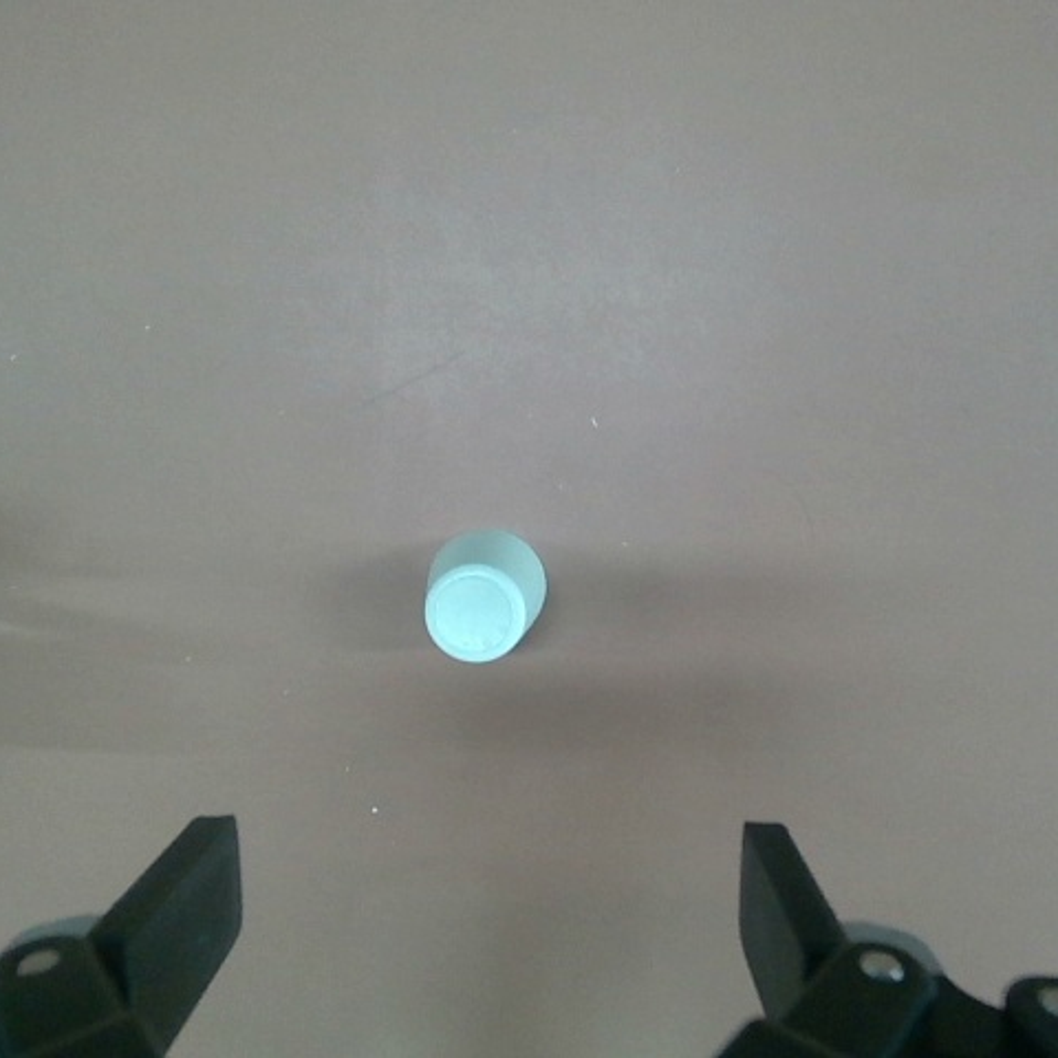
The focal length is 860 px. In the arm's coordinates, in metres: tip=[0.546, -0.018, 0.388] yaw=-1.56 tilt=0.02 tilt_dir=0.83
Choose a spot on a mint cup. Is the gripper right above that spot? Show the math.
Mint cup: at (488, 598)
Going straight down, the gripper lands at: (542, 562)
Error right in the image ~ -0.028 m
Error up in the image ~ -0.008 m
Image right, in the arm's axes = (cos(yaw), sin(yaw)) = (cos(-1.56), sin(-1.56)) = (0.011, -1.000)
Image up, in the arm's axes = (-sin(yaw), cos(yaw)) = (1.000, 0.011)
Move = error right * image right + error up * image up = -0.028 * (0.011, -1.000) + (-0.008) * (1.000, 0.011) = (-0.008, 0.028) m
Target = tip + move = (0.546, -0.018) + (-0.008, 0.028) = (0.538, 0.010) m
Length of the move = sqrt((-0.008)**2 + 0.028**2) = 0.029 m
Lined up (within 0.02 m)? 0.029 >= 0.02, so no
